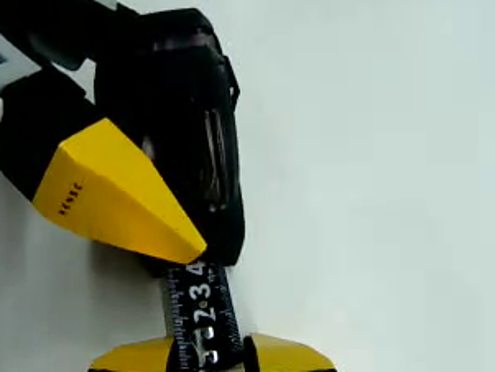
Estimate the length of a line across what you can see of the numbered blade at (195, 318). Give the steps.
Actual span ≈ 2.1 cm
Opposite edges: (173, 322), (234, 314)
Span in pixels = √((234 − 173)² + (322 − 314)²) = 62 px
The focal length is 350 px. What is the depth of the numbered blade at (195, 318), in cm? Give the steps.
Depth = focal length × actual span ÷ span in pixels = 350 × 2.1 ÷ 62 = 11.9 cm
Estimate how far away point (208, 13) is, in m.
0.283
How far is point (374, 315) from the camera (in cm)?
12.4
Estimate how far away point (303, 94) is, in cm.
20.8
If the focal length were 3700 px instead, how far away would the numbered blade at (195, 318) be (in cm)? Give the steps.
Depth = focal length × actual span ÷ span in pixels = 3700 × 2.1 ÷ 62 = 125.3 cm
